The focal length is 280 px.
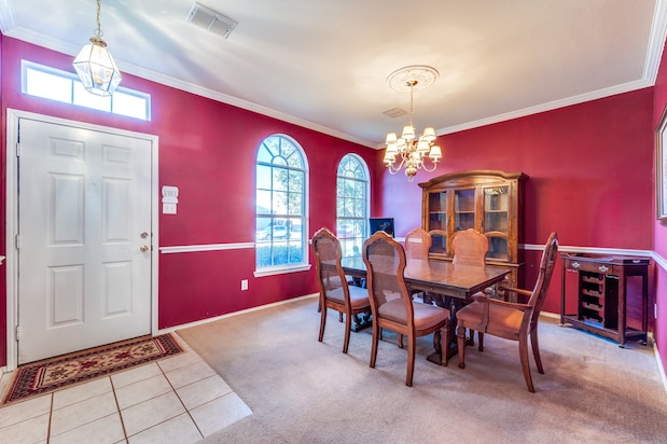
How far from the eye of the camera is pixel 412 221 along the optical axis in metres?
5.02

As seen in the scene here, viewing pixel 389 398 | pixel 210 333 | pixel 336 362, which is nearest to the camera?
pixel 389 398

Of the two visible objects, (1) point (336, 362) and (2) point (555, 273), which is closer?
(1) point (336, 362)

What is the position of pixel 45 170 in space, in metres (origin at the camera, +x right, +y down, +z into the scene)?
(-2.40, -0.43, 2.40)

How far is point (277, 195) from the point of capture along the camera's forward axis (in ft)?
13.5

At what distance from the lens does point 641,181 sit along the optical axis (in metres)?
2.97

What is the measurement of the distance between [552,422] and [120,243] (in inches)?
144

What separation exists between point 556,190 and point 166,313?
189 inches

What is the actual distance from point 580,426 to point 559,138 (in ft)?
10.6

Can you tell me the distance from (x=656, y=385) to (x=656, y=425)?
23.3 inches

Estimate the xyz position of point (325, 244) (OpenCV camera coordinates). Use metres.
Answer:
(-0.07, 0.23, 2.91)

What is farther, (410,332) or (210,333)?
(210,333)

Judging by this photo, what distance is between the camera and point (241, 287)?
363 cm

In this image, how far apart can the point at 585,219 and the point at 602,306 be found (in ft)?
3.38

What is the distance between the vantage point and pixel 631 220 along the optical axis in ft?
9.90

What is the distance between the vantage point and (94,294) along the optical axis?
2.62 m

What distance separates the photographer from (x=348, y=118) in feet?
13.5

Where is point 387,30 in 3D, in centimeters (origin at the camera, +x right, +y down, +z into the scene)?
(43, -150, 223)

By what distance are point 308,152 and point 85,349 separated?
3435 millimetres

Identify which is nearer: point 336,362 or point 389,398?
point 389,398

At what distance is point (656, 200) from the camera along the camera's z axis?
2.22m

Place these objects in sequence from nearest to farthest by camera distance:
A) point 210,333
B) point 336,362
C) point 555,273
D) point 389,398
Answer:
point 389,398, point 336,362, point 210,333, point 555,273

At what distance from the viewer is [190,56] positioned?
262cm
